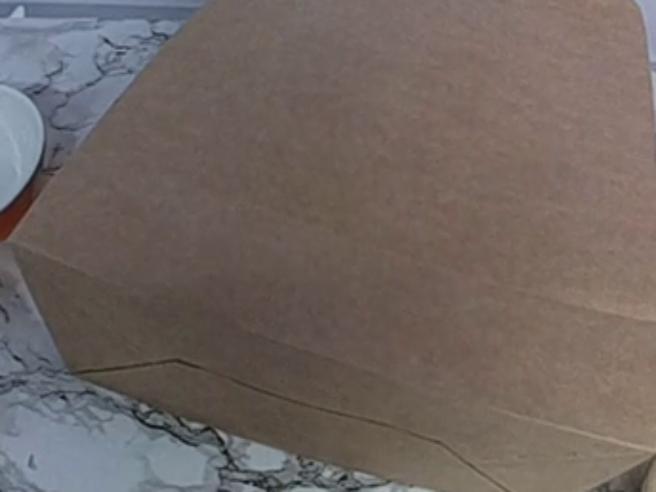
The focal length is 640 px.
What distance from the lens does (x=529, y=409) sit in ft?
0.705

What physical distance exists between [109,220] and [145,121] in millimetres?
58

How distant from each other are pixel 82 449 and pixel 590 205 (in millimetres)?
276

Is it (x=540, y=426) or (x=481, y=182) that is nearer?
(x=540, y=426)

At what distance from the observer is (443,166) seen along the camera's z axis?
281 millimetres

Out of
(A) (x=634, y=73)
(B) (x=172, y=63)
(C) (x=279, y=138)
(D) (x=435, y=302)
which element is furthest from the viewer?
(A) (x=634, y=73)

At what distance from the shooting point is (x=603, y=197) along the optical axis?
275 mm

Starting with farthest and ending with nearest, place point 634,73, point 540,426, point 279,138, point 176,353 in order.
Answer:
point 634,73
point 279,138
point 176,353
point 540,426

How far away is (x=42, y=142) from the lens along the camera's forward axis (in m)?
0.341

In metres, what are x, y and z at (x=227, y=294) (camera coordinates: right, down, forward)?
(-0.036, 0.018, 0.232)

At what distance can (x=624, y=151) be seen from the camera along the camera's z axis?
0.961 feet

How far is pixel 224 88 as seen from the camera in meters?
0.297

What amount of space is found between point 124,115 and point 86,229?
66 millimetres

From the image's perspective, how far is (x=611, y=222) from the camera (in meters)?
0.267

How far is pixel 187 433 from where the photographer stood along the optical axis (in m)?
0.318

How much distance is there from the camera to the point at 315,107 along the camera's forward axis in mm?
294

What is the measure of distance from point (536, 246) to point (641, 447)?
0.093 metres

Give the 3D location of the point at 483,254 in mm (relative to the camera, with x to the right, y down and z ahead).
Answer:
(62, 4, 254)

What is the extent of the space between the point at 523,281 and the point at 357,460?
0.120m

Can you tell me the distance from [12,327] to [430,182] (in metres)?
0.245

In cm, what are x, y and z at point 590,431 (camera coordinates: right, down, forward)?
(9.2, 6.8, 21.1)

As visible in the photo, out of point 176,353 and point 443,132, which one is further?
point 443,132

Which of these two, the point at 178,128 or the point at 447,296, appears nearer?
the point at 447,296
